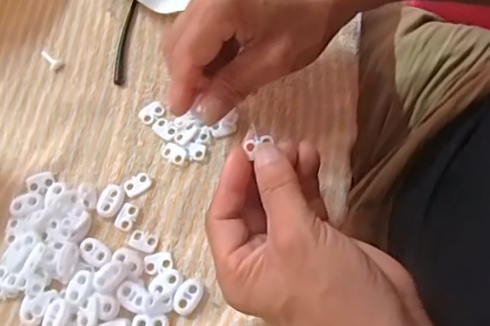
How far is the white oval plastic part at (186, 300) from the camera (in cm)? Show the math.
Edges: (198, 280), (176, 313)
Real size ≈ 2.5 cm
Size in the image = √((198 - 176)² + (313 - 280)²) = 40 px
Focal length ≈ 530 px
Depth = focal length × real size / size in the image = 530 × 2.5 / 40 = 33.1 cm
